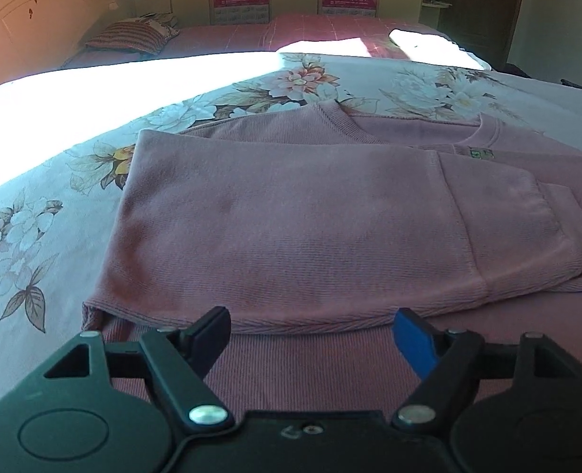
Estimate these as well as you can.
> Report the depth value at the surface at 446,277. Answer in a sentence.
The surface at 446,277 sits about 7.3 in away.
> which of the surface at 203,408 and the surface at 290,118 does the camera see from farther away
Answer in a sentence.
My answer is the surface at 290,118.
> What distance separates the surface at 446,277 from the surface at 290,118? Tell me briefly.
Around 8.1 in.
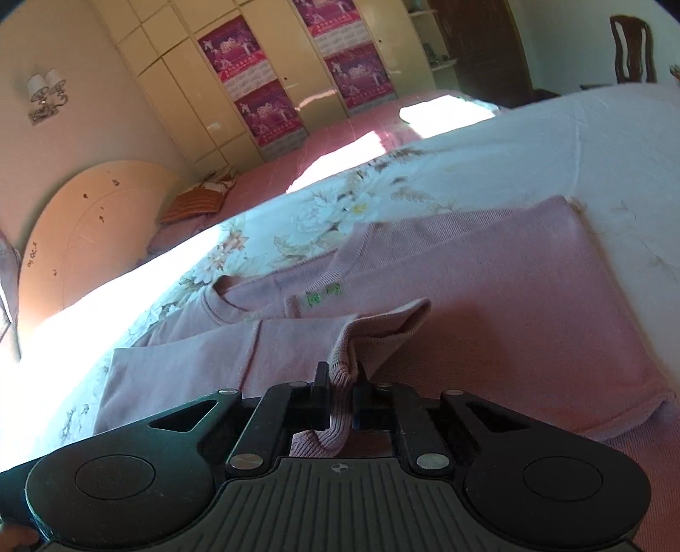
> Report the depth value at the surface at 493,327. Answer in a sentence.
The surface at 493,327 sits about 6.7 in away.
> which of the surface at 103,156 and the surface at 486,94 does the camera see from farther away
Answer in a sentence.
My answer is the surface at 486,94.
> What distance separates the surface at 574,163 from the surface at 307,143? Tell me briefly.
Around 63.9 in.
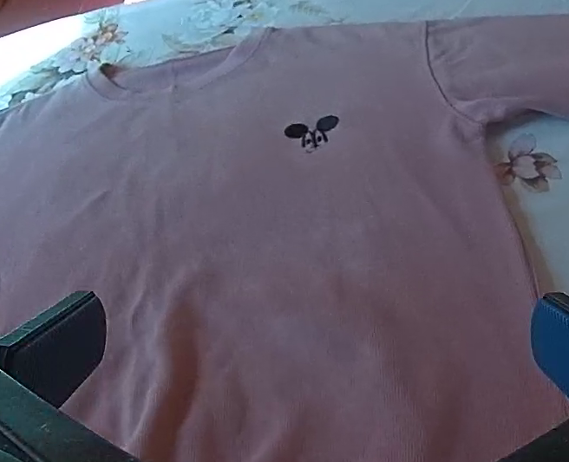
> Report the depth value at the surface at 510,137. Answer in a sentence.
The surface at 510,137 sits about 17.8 in away.
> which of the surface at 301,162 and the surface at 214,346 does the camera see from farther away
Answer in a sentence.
My answer is the surface at 301,162.
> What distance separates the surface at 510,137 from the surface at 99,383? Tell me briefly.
Around 13.0 in.
